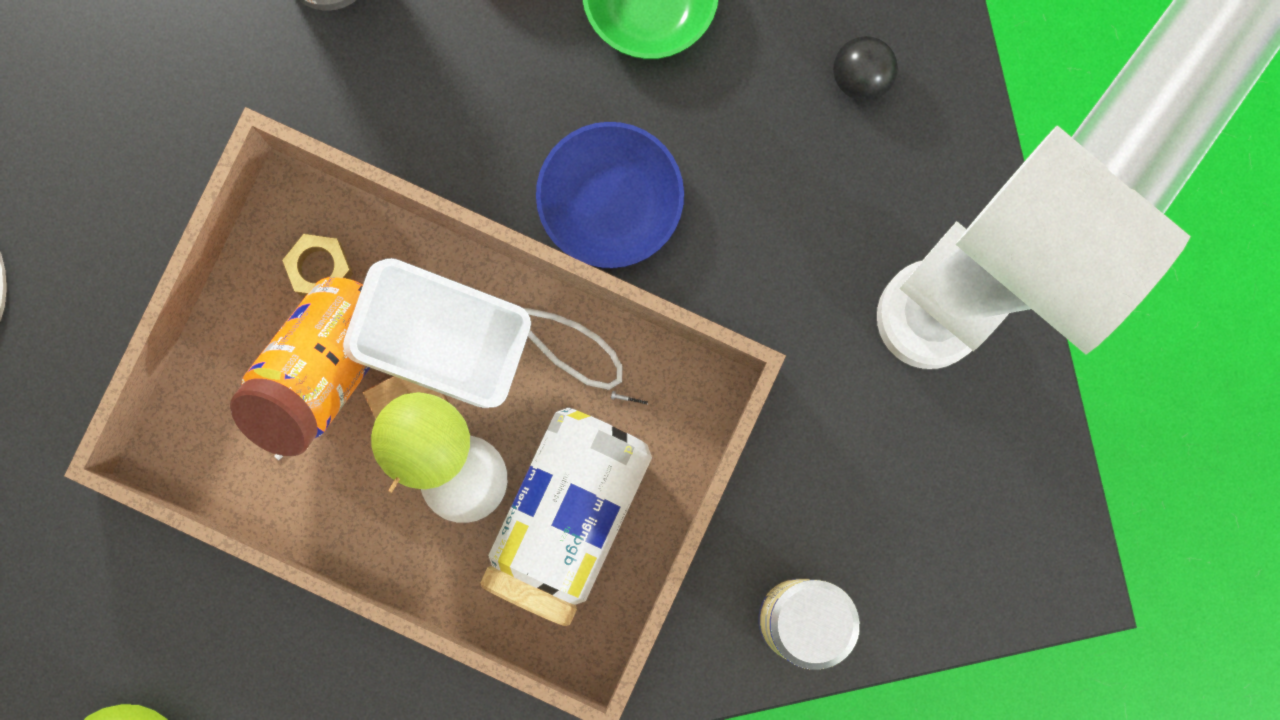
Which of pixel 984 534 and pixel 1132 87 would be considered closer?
pixel 1132 87

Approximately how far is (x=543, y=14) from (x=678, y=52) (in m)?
0.10

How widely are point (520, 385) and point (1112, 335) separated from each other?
3.181ft

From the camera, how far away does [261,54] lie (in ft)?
4.61

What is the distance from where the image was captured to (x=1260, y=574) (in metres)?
2.14

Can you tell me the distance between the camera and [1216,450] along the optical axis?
2151 millimetres

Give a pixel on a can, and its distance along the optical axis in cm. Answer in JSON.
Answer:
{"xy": [809, 623], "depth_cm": 123.6}

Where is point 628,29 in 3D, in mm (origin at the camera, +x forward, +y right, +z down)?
(1404, -8, -224)

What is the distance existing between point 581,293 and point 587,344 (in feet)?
0.11

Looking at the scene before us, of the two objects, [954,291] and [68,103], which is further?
[68,103]

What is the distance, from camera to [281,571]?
1.30 m

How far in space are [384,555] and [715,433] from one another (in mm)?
233

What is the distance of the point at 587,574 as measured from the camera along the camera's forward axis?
1.32 metres

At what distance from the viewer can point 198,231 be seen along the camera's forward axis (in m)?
1.32

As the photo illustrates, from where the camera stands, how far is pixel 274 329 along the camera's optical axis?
1.39m

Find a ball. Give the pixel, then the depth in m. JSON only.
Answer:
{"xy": [865, 68], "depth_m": 1.363}

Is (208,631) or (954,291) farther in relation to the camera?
(208,631)

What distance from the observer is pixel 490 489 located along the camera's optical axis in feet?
4.35

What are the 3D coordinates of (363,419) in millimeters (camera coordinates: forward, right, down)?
(1379, -184, 40)
